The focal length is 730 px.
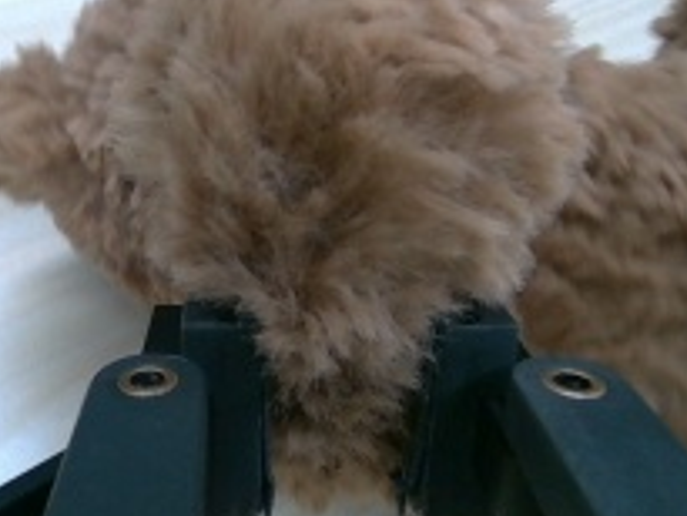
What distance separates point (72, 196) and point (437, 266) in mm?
95

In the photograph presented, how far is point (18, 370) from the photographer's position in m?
0.198

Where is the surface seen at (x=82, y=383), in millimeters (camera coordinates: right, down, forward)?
(-75, 36, 201)

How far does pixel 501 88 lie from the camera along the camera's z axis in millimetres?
84

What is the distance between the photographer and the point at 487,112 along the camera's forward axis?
85 mm

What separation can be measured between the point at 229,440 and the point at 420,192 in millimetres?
37

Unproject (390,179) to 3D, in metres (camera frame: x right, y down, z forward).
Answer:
(0.005, -0.009, 0.083)

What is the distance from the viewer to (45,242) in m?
0.225

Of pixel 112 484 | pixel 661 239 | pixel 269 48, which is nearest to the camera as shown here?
pixel 112 484

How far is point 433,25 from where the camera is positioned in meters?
0.084

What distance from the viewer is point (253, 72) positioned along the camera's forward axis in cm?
8.3

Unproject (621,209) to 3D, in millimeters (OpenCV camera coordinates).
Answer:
(44, -8, 123)

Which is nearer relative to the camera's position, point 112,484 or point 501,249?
point 112,484

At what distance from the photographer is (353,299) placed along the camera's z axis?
0.280 ft

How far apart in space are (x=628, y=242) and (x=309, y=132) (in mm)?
64

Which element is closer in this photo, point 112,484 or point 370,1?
point 112,484

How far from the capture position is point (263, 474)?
0.088 meters

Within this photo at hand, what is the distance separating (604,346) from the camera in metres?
0.124

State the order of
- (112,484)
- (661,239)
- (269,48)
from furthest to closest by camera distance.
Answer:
(661,239) → (269,48) → (112,484)

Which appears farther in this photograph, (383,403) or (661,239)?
(661,239)

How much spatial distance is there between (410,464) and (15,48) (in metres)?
0.254
